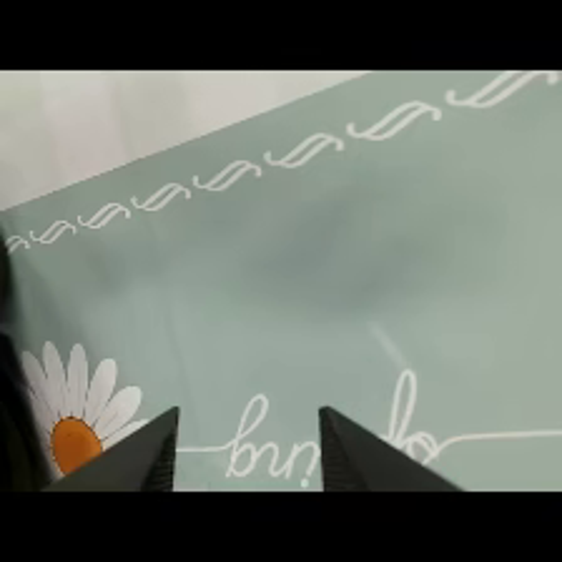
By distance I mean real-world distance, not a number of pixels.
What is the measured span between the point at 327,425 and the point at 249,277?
0.093 meters

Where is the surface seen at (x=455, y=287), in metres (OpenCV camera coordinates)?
(0.077, -0.009, 0.211)

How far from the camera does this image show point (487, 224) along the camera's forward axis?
202mm

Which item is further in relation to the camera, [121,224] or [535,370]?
[121,224]

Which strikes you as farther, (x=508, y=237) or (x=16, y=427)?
(x=16, y=427)

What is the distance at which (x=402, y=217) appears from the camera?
0.217 metres

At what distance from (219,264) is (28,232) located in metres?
0.126

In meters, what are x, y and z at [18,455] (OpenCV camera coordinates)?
(-0.135, 0.086, 0.345)

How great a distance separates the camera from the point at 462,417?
217 mm

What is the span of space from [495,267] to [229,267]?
0.361 ft

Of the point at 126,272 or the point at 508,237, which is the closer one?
the point at 508,237

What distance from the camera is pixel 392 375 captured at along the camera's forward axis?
227 mm

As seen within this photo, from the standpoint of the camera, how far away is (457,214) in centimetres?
20.7

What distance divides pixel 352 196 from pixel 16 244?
0.654 feet

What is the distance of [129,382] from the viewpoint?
0.977 feet

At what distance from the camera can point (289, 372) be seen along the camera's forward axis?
0.821 ft

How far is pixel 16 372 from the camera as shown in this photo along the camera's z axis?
0.342 meters

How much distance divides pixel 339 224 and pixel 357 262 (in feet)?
0.055

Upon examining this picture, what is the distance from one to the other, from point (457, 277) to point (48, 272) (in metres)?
0.215

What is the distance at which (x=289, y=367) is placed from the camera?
25.0 cm

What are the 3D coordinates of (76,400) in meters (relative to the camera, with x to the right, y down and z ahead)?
(-0.093, 0.049, 0.320)
